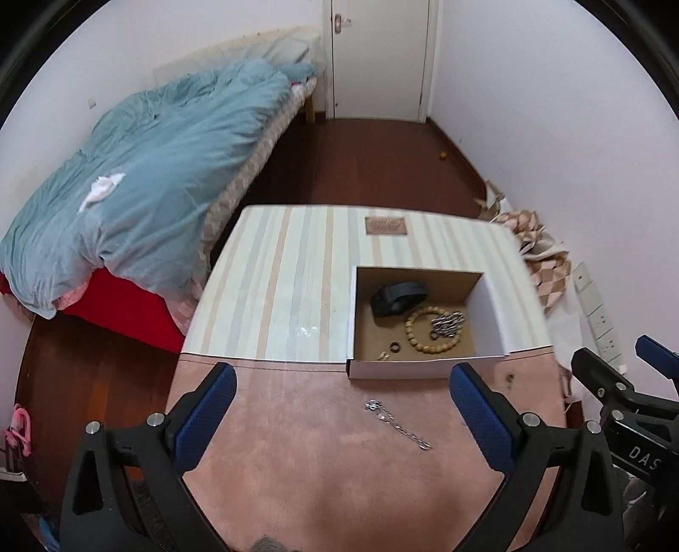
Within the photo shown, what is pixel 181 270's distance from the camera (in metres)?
0.385

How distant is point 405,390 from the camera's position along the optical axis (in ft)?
0.963

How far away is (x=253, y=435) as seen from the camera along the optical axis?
259mm

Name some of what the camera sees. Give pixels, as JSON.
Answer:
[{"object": "short silver chain", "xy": [397, 425]}]

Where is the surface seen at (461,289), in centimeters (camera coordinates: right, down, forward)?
(16.8, 0.2, 33.8)

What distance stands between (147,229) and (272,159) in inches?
56.82

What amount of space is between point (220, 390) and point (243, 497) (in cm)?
24.3

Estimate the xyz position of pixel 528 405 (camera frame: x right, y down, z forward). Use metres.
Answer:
(0.258, 0.162, 0.265)

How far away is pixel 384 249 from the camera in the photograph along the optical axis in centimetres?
42.8

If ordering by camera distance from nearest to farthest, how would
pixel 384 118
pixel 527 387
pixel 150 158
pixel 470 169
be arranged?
pixel 527 387, pixel 150 158, pixel 470 169, pixel 384 118

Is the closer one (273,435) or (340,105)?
(273,435)

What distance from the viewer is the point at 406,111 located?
76.48 inches

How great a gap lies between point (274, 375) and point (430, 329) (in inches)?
8.47

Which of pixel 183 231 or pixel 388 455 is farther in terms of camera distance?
pixel 183 231

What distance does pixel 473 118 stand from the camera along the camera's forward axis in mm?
1227

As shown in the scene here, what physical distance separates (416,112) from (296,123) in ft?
3.614

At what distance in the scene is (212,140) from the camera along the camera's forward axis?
1.577ft

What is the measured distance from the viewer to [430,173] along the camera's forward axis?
56.21 inches
